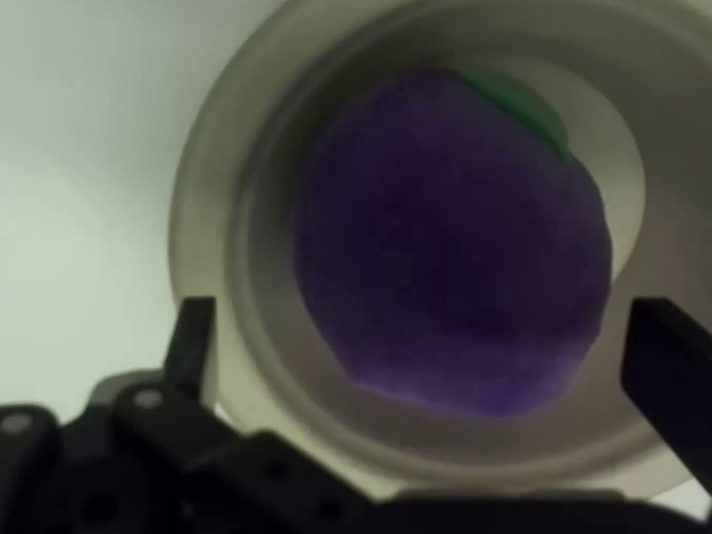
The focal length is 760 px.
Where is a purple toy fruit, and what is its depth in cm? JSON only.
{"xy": [454, 244], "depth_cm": 15.6}
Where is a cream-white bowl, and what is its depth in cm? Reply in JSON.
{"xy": [707, 135], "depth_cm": 18.4}
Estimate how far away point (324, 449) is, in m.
0.21
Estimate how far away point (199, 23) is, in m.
0.20
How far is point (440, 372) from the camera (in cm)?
16.2
